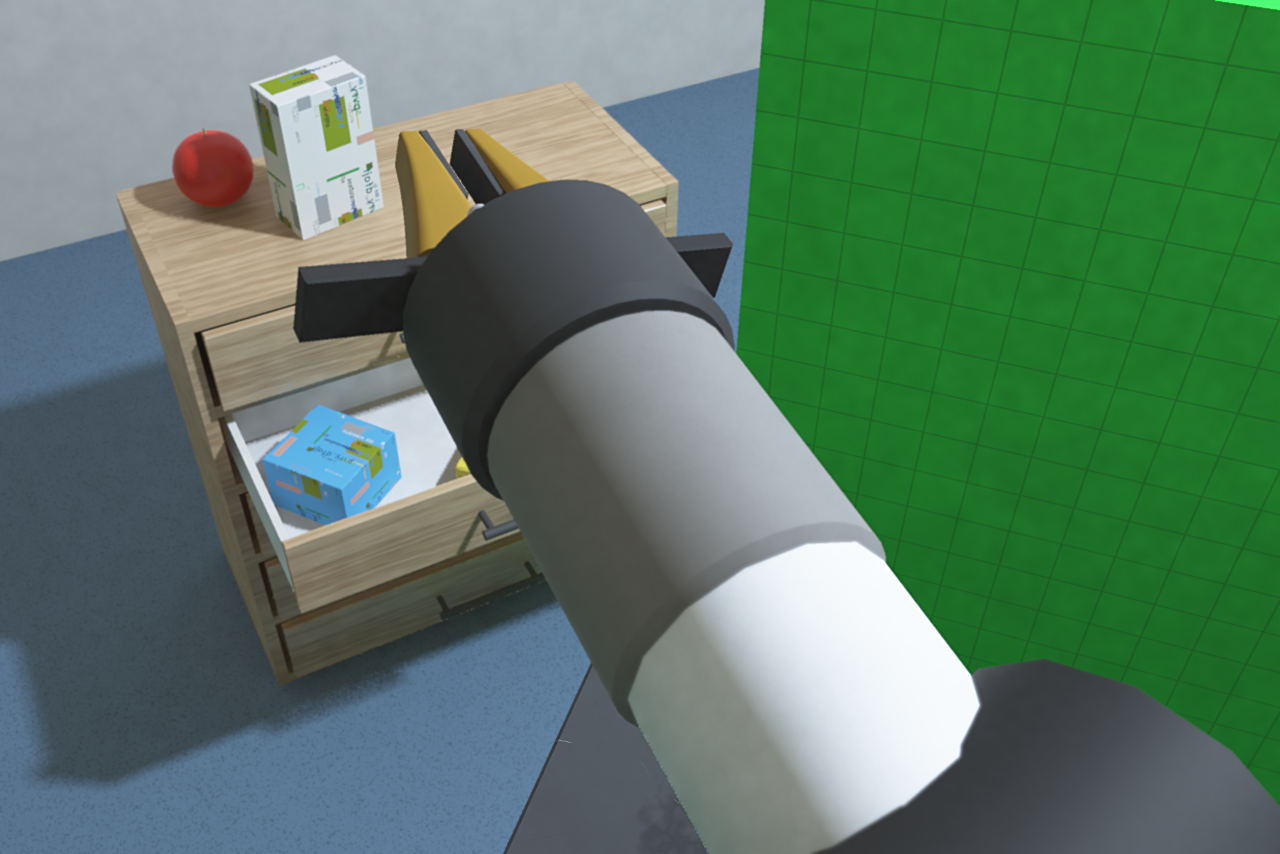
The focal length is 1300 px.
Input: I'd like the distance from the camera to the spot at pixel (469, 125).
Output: 153.3 centimetres
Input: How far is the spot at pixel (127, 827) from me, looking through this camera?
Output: 149.1 centimetres
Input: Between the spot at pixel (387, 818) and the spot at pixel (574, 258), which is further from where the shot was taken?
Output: the spot at pixel (387, 818)
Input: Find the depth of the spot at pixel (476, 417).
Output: 26.5 centimetres
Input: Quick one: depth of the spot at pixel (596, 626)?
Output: 23.4 centimetres
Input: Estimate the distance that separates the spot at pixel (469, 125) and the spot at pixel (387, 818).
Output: 81.2 centimetres
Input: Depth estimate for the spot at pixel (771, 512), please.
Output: 22.5 centimetres
